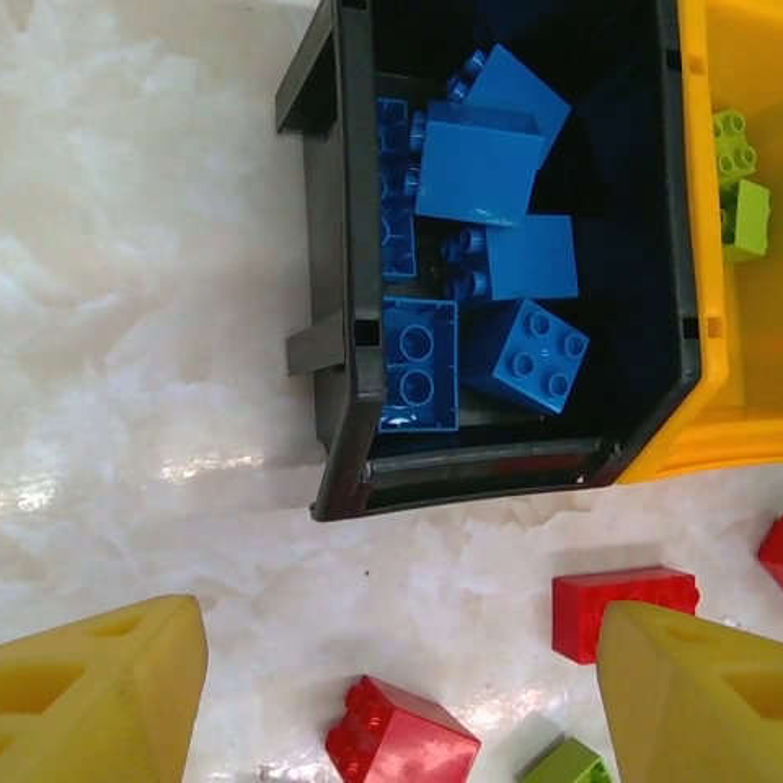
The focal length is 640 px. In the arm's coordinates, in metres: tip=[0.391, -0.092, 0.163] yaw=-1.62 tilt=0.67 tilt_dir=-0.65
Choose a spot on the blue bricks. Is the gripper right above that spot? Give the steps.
Blue bricks: at (490, 163)
Spot straight below the gripper: (231, 525)
Offset right in the picture ≈ 0.071 m
Offset up in the picture ≈ 0.122 m
Picture right, in the arm's axes = (cos(yaw), sin(yaw)) = (cos(-1.62), sin(-1.62)) = (-0.049, -0.999)
Picture up, in the arm's axes = (-sin(yaw), cos(yaw)) = (0.999, -0.049)
Move = offset right × picture right + offset up × picture up = 0.071 × (-0.049, -0.999) + 0.122 × (0.999, -0.049) = (0.118, -0.077) m
Goal = tip + move = (0.391, -0.092) + (0.118, -0.077) = (0.509, -0.169) m
Length of the move = √(0.118² + (-0.077)²) = 0.141 m
Lined up (within 0.02 m)? 0.141 ≥ 0.02, so no
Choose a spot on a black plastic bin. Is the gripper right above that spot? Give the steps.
Black plastic bin: at (335, 327)
Spot straight below the gripper: (231, 525)
Offset right in the picture ≈ 0.014 m
Offset up in the picture ≈ 0.060 m
Picture right, in the arm's axes = (cos(yaw), sin(yaw)) = (cos(-1.62), sin(-1.62)) = (-0.049, -0.999)
Picture up, in the arm's axes = (-sin(yaw), cos(yaw)) = (0.999, -0.049)
Move = offset right × picture right + offset up × picture up = 0.014 × (-0.049, -0.999) + 0.060 × (0.999, -0.049) = (0.059, -0.017) m
Goal = tip + move = (0.391, -0.092) + (0.059, -0.017) = (0.450, -0.109) m
Length of the move = √(0.059² + (-0.017)²) = 0.061 m
Lined up (within 0.02 m)? 0.061 ≥ 0.02, so no
